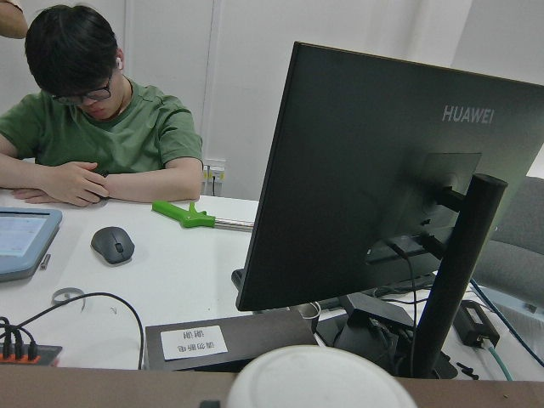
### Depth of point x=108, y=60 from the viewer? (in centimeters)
91.3 centimeters

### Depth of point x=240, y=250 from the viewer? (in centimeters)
86.3 centimeters

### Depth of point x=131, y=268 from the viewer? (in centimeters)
74.0 centimeters

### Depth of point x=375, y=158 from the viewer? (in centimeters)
44.5 centimeters

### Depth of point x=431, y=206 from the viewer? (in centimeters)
54.3 centimeters

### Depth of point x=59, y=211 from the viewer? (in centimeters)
81.5 centimeters

